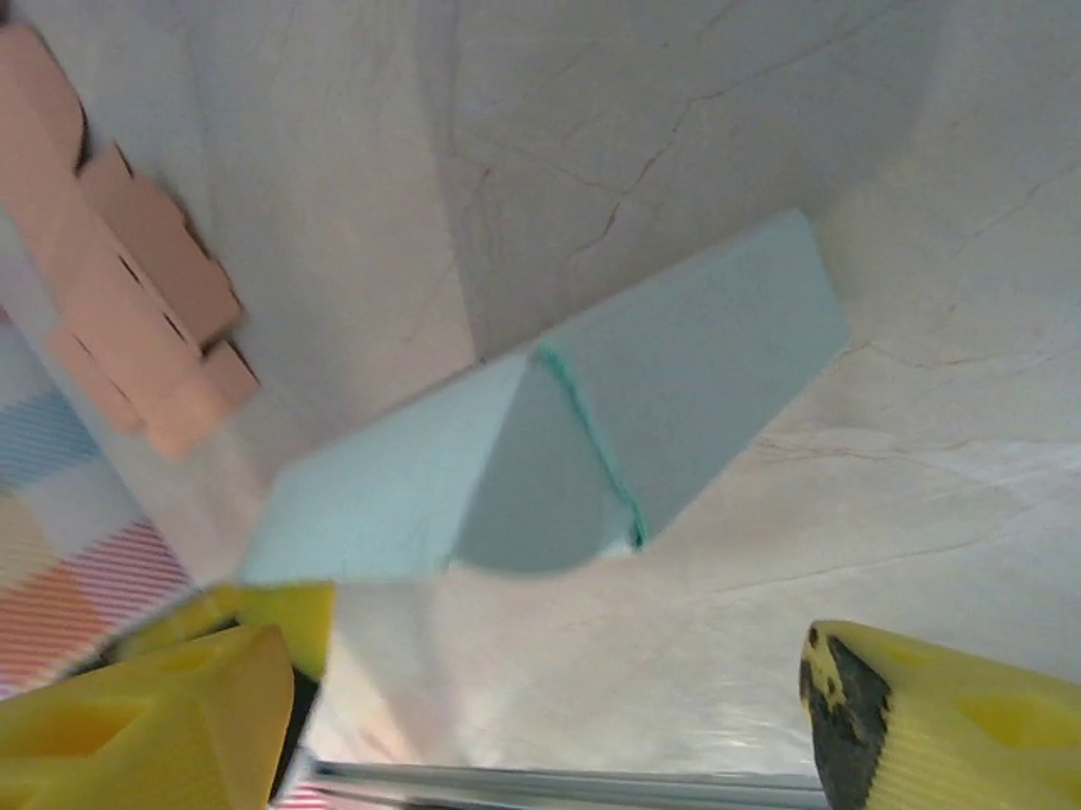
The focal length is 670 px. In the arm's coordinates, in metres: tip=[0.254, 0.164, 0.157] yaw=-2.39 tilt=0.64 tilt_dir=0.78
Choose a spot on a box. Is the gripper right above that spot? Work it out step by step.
Box: pixel (676, 388)
Spot straight below the gripper: (668, 520)
Gap right in the image ≈ -0.009 m
Gap up in the image ≈ 0.017 m
Image right, in the arm's axes = (cos(yaw), sin(yaw)) = (cos(-2.39), sin(-2.39)) = (-0.731, -0.683)
Image up, in the arm's axes = (-sin(yaw), cos(yaw)) = (0.683, -0.731)
Move = gap right · image right + gap up · image up = -0.009 · (-0.731, -0.683) + 0.017 · (0.683, -0.731) = (0.018, -0.006) m
Target = tip + move = (0.254, 0.164) + (0.018, -0.006) = (0.272, 0.158) m
Distance to move = √(0.018² + (-0.006)²) = 0.019 m
Lined up (within 0.02 m)? 0.019 < 0.02, so yes
